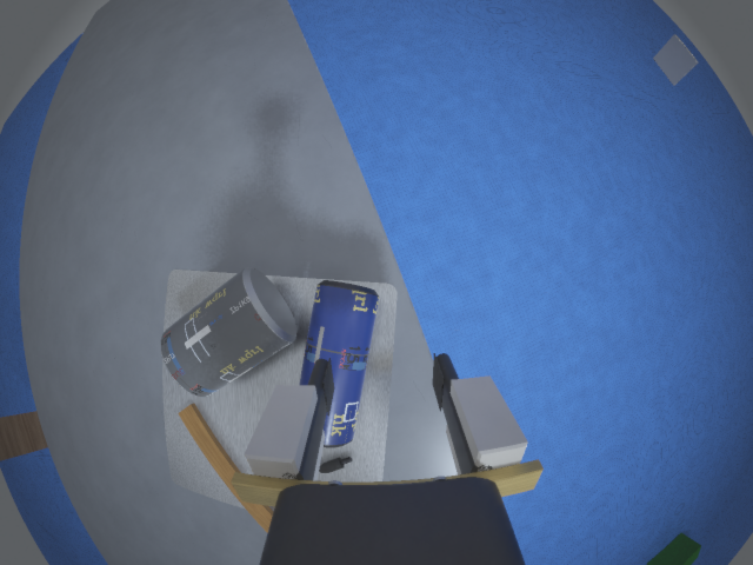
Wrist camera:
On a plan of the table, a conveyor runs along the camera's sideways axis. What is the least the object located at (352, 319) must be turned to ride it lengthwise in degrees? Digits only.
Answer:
80
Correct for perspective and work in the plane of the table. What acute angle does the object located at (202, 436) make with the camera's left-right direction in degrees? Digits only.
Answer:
55
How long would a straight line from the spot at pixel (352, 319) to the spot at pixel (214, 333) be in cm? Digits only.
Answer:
10.7
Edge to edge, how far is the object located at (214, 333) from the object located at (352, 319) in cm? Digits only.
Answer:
1.0
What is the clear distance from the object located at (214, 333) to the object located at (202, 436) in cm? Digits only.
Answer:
4.7
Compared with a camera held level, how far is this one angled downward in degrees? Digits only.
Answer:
83
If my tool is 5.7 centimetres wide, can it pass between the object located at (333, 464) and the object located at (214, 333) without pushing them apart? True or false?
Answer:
true
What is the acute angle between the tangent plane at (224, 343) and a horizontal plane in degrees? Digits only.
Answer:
21
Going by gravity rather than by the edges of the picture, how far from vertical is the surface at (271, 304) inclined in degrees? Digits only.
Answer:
0
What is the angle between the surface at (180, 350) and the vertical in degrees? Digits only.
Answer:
86
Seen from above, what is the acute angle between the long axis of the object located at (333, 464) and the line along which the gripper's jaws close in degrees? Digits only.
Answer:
24
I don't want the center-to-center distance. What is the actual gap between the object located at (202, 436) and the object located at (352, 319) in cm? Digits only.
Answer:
10.6
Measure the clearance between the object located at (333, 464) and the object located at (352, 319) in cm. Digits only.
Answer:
2.7
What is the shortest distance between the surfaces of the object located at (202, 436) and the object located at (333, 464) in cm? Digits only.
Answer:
8.6
